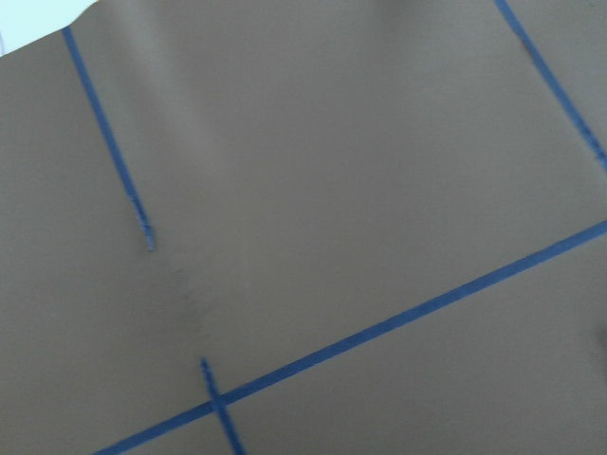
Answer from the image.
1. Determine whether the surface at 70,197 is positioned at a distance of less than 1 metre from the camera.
yes
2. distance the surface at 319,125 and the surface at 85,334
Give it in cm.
28.3 centimetres
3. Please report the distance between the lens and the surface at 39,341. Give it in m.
0.397 metres
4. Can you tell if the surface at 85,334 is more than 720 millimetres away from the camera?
no
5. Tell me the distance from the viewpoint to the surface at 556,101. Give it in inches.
15.4 inches
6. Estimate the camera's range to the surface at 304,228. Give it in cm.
39.3 centimetres
